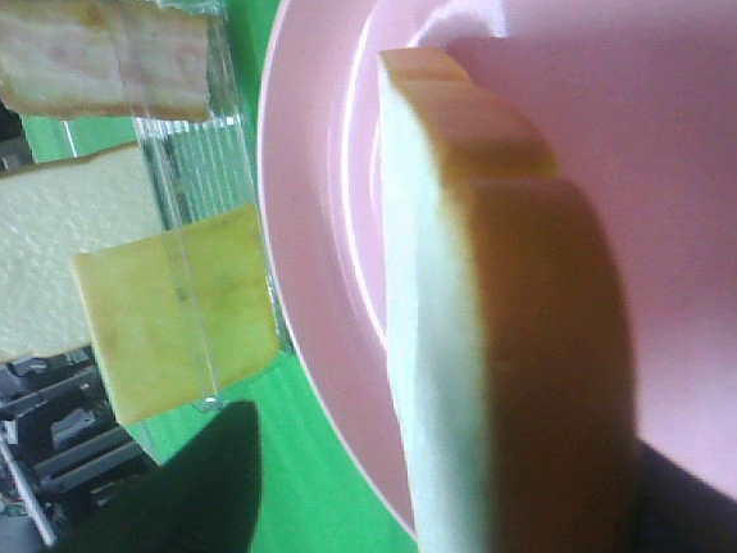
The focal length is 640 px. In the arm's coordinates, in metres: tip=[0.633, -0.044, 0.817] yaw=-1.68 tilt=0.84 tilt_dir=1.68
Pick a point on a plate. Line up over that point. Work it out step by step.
Plate: pixel (659, 91)
Spot straight below the gripper: (593, 302)
Error right in the image ≈ 0.004 m
Error up in the image ≈ 0.054 m
Image right, in the arm's axes = (cos(yaw), sin(yaw)) = (cos(-1.68), sin(-1.68)) = (-0.109, -0.994)
Image up, in the arm's axes = (-sin(yaw), cos(yaw)) = (0.994, -0.109)
Move = error right * image right + error up * image up = 0.004 * (-0.109, -0.994) + 0.054 * (0.994, -0.109) = (0.053, -0.010) m
Target = tip + move = (0.633, -0.044) + (0.053, -0.010) = (0.686, -0.054) m
Length of the move = sqrt(0.053^2 + (-0.010)^2) = 0.054 m
Already lined up (within 0.02 m)? 0.054 >= 0.02, so no
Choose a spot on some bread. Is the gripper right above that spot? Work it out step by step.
Bread: pixel (81, 55)
Spot straight below the gripper: (593, 302)
Error right in the image ≈ -0.177 m
Error up in the image ≈ 0.038 m
Image right, in the arm's axes = (cos(yaw), sin(yaw)) = (cos(-1.68), sin(-1.68)) = (-0.109, -0.994)
Image up, in the arm's axes = (-sin(yaw), cos(yaw)) = (0.994, -0.109)
Move = error right * image right + error up * image up = -0.177 * (-0.109, -0.994) + 0.038 * (0.994, -0.109) = (0.057, 0.172) m
Target = tip + move = (0.633, -0.044) + (0.057, 0.172) = (0.690, 0.128) m
Length of the move = sqrt(0.057^2 + 0.172^2) = 0.181 m
Lined up (within 0.02 m)? 0.181 >= 0.02, so no
